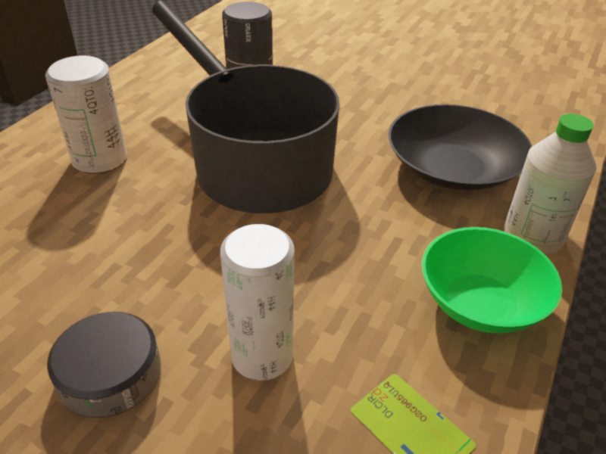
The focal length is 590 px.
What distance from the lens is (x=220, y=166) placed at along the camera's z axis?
24.52 inches

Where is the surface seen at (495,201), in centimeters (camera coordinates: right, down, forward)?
(22.2, -2.9, 67.7)

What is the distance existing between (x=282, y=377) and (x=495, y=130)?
17.25 inches

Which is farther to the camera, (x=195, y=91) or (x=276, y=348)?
(x=195, y=91)

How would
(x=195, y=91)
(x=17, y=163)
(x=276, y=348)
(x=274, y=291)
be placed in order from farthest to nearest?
(x=17, y=163)
(x=195, y=91)
(x=276, y=348)
(x=274, y=291)

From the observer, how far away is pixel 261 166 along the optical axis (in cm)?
60.9

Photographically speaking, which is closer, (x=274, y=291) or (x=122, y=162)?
(x=274, y=291)

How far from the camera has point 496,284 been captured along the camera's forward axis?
574 mm

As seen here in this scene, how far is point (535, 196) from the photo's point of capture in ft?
1.886

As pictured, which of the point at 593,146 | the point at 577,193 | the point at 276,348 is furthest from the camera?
the point at 593,146

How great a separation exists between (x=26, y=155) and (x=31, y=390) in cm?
35.2

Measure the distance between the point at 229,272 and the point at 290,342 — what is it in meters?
0.100

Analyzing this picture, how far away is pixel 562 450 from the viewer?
3.734ft

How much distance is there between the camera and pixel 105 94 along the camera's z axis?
64.9 centimetres

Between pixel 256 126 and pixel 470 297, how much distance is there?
36.0 centimetres

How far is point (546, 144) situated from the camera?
56.0 cm

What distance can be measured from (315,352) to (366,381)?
51 millimetres

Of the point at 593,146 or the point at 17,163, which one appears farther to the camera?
the point at 593,146

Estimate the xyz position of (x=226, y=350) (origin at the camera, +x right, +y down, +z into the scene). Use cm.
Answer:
(-6.7, 10.8, 51.5)

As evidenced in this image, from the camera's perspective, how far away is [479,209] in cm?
66.5

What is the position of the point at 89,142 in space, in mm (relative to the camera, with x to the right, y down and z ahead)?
(-242, -96, 668)

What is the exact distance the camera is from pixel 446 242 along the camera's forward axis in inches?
22.60

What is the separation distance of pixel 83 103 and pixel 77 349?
0.951 ft
